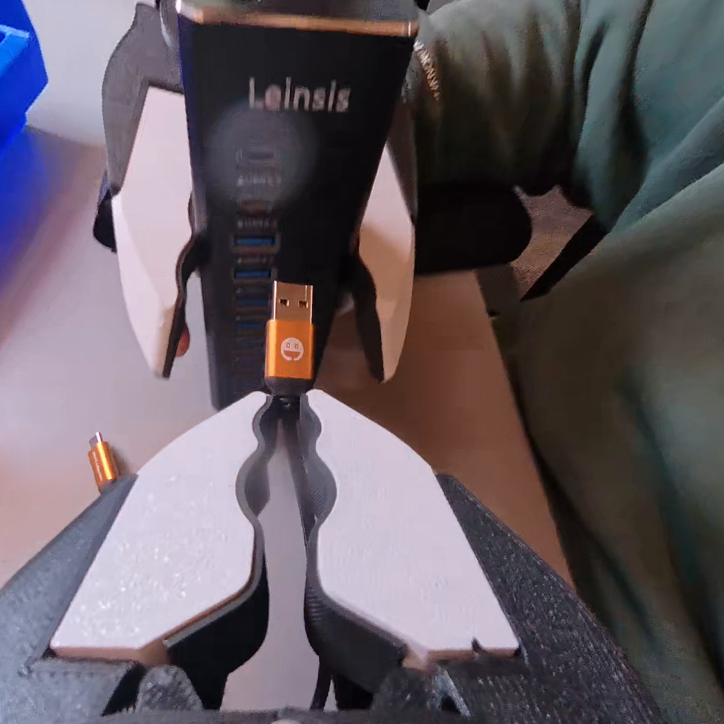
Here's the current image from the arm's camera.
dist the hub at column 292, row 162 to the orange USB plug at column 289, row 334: 4.4cm
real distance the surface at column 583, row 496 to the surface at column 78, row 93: 41.7cm
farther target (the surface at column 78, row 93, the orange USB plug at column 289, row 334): The surface at column 78, row 93
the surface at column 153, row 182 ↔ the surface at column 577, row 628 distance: 15.6cm
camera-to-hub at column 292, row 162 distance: 13.1cm
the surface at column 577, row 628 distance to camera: 6.8cm
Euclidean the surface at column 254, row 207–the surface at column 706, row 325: 21.5cm
